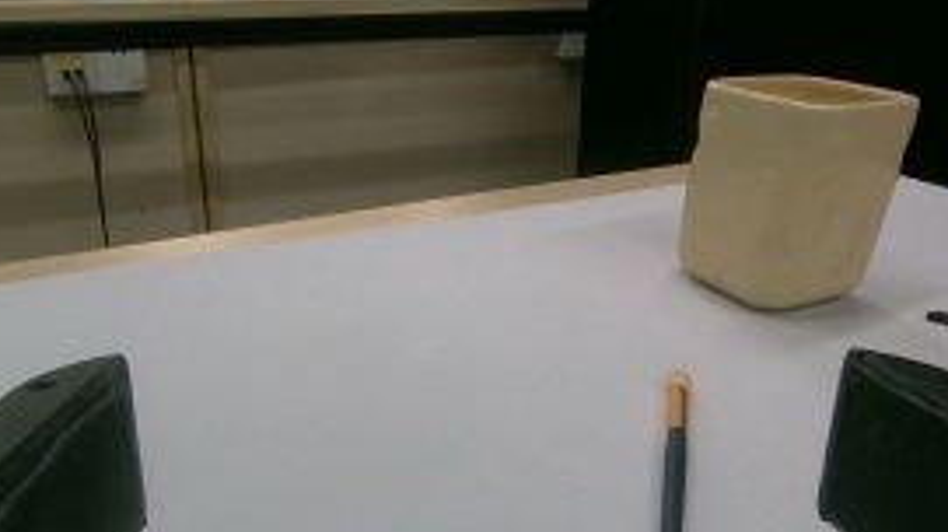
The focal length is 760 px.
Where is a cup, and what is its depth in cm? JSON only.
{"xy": [806, 134], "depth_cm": 36.2}
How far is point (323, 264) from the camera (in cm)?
45.9
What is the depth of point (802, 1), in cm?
121.1
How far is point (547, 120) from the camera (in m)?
1.883
